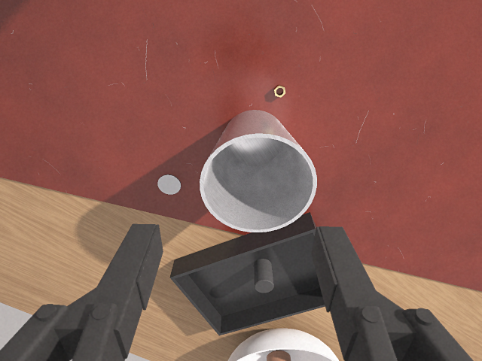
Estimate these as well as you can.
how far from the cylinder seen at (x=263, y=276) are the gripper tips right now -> 25.8 cm
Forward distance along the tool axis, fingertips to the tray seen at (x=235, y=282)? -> 18.5 cm
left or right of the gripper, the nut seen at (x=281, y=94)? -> Right
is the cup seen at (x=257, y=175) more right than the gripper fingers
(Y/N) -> Y
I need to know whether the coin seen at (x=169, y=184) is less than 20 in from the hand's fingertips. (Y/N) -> Y
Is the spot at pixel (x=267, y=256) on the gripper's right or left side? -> Right
